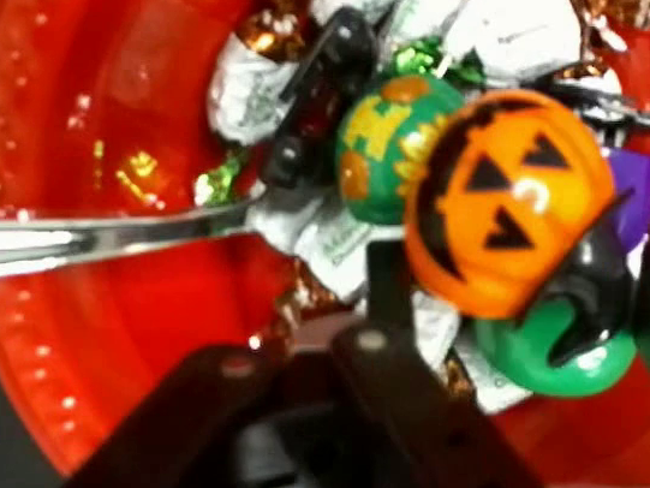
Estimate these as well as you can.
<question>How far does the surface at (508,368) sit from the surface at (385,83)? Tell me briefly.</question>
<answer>About 0.060 m apart.</answer>
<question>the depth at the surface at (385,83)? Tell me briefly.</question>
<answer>About 0.166 m.</answer>
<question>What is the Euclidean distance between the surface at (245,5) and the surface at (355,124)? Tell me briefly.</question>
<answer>Just about 0.038 m.</answer>
